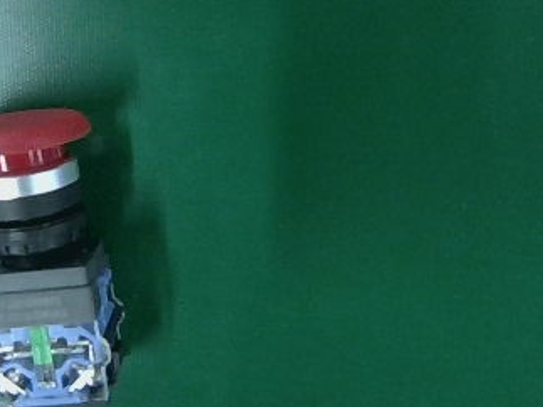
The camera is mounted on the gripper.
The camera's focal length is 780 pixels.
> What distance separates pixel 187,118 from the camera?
22.0 centimetres
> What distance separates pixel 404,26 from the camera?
21.5 centimetres
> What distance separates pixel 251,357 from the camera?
23.5 centimetres
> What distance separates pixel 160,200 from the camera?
22.5 centimetres
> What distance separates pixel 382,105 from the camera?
22.0 centimetres
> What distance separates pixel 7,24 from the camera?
21.1 centimetres
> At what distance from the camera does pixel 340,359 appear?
23.6 centimetres
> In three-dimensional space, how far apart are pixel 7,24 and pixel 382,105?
10.7 centimetres
